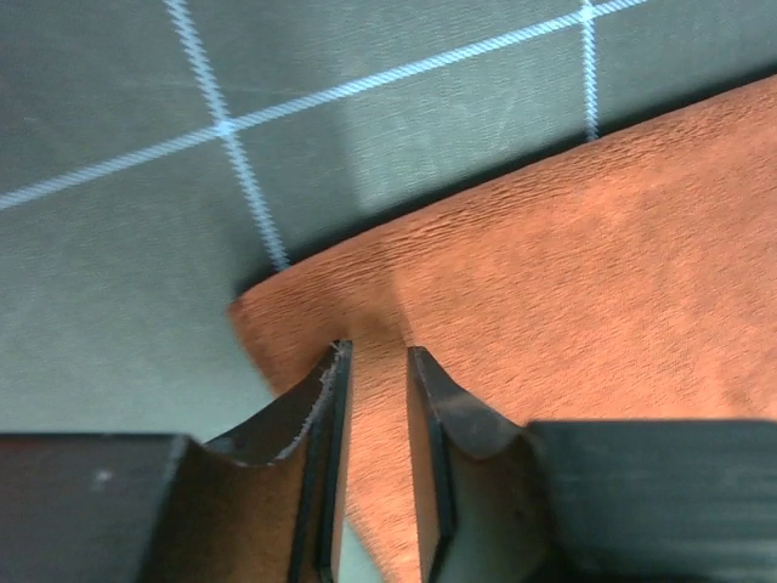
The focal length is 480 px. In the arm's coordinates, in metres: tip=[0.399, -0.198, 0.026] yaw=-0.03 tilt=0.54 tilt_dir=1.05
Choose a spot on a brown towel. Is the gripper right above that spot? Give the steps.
Brown towel: pixel (597, 282)
Spot straight below the gripper: (375, 346)
Gap right in the picture ≈ 0.085 m
Gap up in the picture ≈ 0.012 m
Picture right, in the arm's axes = (cos(yaw), sin(yaw)) = (cos(-0.03), sin(-0.03)) = (1.000, -0.030)
Picture up, in the arm's axes = (-sin(yaw), cos(yaw)) = (0.030, 1.000)
Move = gap right * picture right + gap up * picture up = 0.085 * (1.000, -0.030) + 0.012 * (0.030, 1.000) = (0.085, 0.009) m
Goal = tip + move = (0.399, -0.198) + (0.085, 0.009) = (0.484, -0.189) m
Length of the move = sqrt(0.085^2 + 0.009^2) = 0.085 m
Lined up (within 0.02 m)? 0.085 >= 0.02, so no
